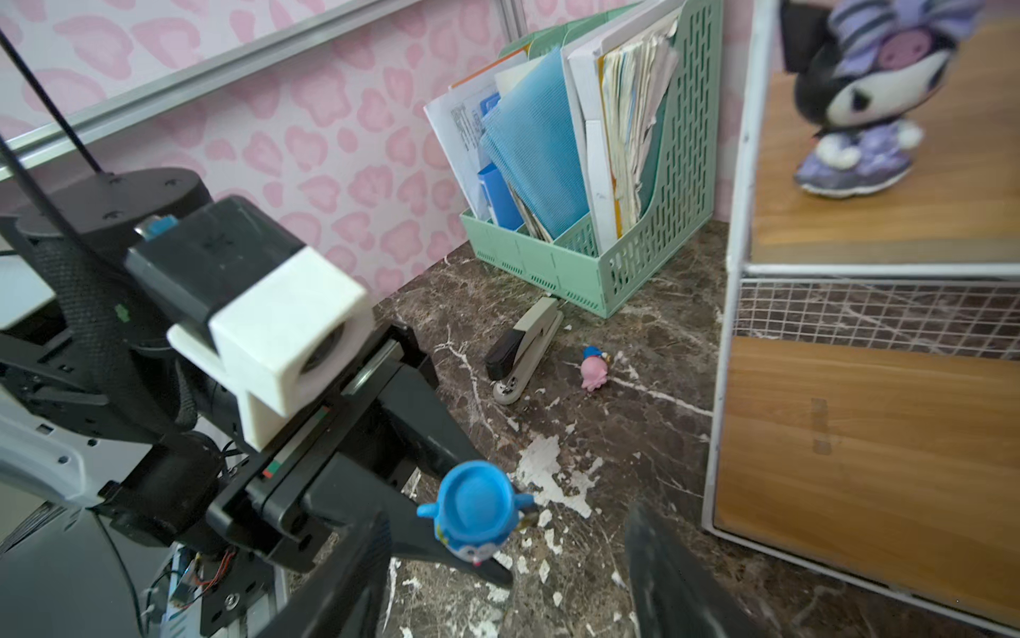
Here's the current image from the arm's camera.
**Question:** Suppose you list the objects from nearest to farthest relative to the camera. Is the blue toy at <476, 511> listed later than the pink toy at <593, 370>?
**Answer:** No

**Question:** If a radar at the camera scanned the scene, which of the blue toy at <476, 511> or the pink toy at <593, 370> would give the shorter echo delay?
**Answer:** The blue toy

